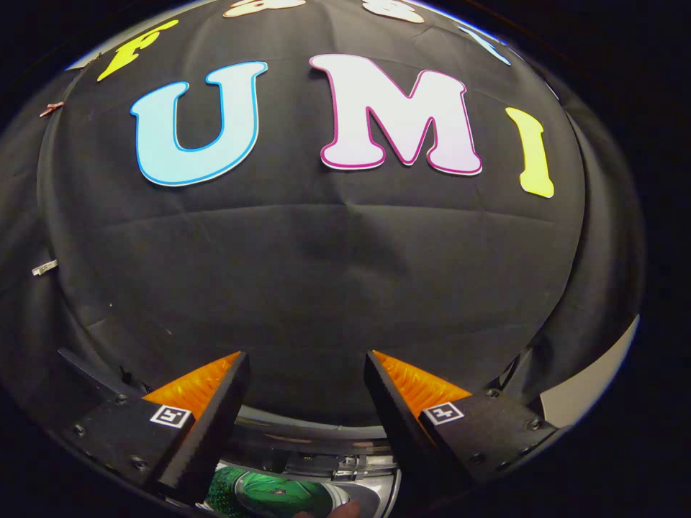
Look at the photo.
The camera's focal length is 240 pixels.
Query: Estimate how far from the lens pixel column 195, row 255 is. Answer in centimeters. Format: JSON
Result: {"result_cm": 41.9}
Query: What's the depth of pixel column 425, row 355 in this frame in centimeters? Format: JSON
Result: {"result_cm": 57.8}
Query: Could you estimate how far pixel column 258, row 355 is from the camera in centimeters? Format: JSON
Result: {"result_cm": 52.0}
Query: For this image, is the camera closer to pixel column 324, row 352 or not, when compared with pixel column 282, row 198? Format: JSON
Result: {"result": false}
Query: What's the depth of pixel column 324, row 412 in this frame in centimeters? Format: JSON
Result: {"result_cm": 60.6}
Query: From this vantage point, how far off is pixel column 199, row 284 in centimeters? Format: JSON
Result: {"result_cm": 44.2}
